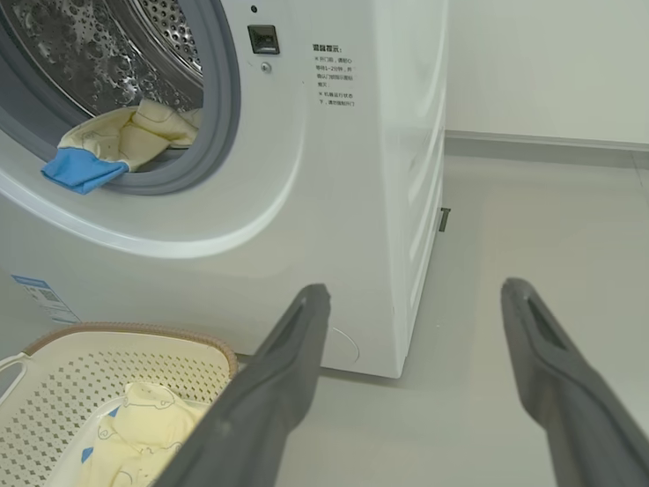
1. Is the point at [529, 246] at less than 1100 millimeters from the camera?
Yes.
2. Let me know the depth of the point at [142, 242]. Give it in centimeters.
Approximately 57.5 centimeters.
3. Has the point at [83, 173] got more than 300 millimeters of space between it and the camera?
Yes.
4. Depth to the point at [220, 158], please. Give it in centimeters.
The point at [220, 158] sits about 44.9 centimeters away.
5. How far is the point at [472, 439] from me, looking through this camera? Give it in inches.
About 21.1 inches.
